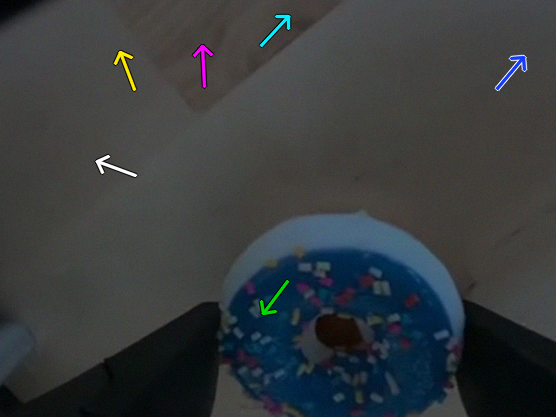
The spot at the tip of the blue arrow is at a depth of 100 mm.
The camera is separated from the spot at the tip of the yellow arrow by 109 mm.
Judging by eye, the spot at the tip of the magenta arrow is 106 mm from the camera.
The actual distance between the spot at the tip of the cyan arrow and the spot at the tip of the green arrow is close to 60 mm.
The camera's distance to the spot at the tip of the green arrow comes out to 96 mm.
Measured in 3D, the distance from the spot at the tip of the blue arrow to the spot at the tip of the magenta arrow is 66 mm.
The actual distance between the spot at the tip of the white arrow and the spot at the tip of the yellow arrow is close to 25 mm.
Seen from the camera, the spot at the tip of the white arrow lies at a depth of 118 mm.
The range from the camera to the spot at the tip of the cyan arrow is 103 mm.
